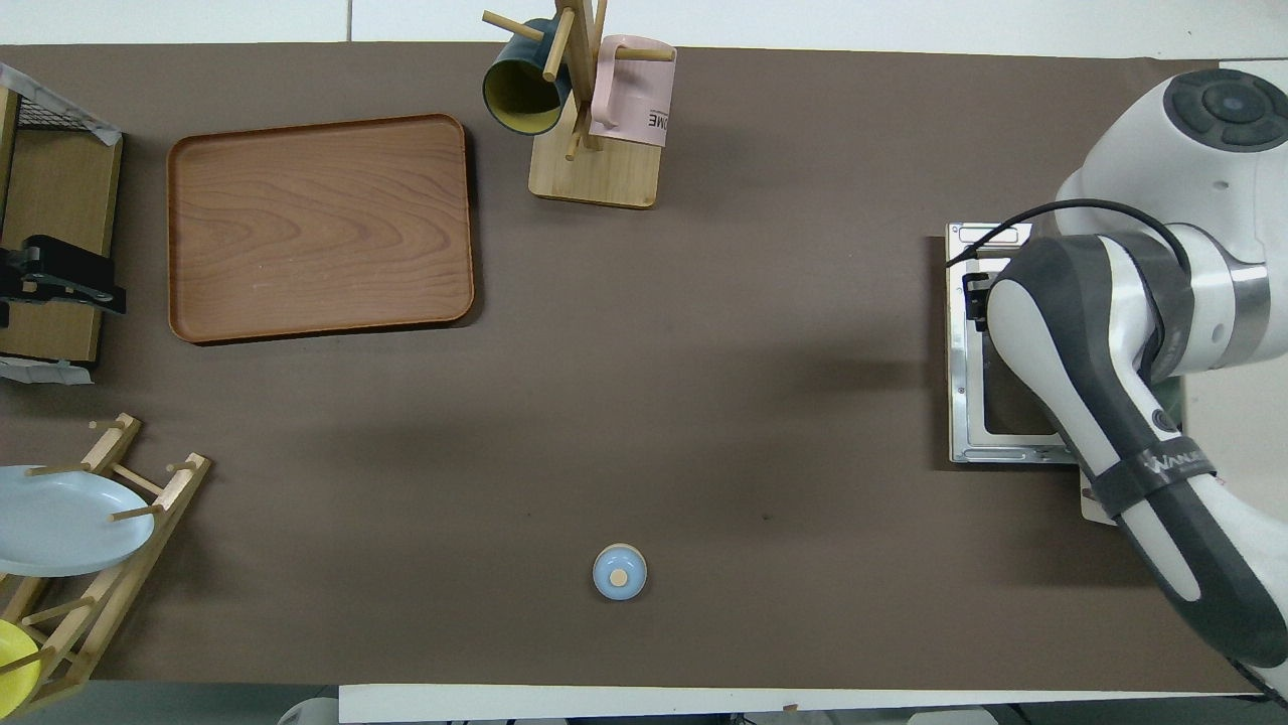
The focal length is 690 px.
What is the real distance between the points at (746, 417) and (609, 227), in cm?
29.5
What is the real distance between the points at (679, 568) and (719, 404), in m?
0.206
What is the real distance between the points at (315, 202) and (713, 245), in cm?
50.6
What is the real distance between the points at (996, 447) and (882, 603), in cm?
23.0
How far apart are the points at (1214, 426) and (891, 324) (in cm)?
32.8
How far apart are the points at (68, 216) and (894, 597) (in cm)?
111.9
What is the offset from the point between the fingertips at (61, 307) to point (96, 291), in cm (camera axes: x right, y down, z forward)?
7.1, -0.7, -5.5
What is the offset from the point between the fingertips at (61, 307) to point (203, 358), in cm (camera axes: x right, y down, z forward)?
-8.2, 3.9, 30.2
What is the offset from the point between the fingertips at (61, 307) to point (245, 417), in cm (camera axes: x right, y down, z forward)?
-2.9, 11.1, 29.9
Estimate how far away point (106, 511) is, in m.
0.781
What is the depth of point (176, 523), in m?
0.819
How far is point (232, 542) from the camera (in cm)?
82.8
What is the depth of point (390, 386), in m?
0.848
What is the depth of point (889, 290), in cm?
85.9
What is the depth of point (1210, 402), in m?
0.653
